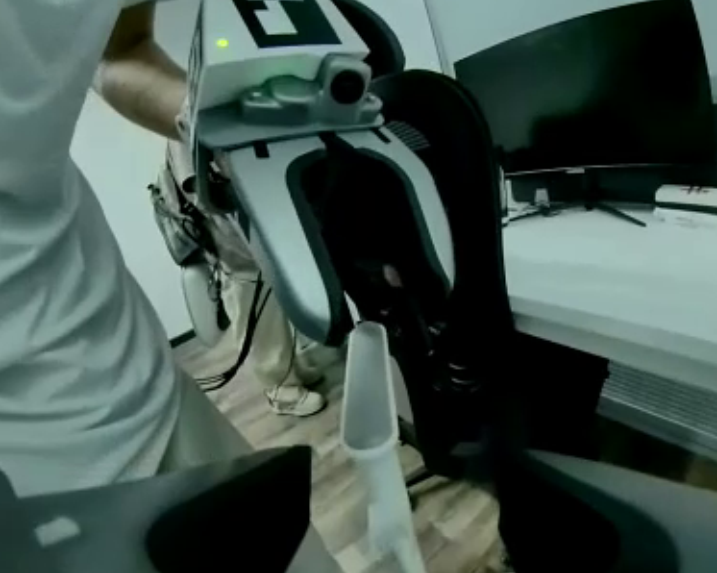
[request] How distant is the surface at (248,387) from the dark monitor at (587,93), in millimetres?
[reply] 1972 millimetres
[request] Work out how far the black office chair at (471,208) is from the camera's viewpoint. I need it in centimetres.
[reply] 24.7 centimetres
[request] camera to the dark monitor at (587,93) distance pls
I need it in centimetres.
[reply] 45.4 centimetres
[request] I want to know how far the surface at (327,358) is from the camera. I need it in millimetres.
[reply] 1739 millimetres
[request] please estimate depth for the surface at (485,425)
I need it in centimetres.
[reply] 46.8 centimetres
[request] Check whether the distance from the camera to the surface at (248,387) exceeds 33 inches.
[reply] yes
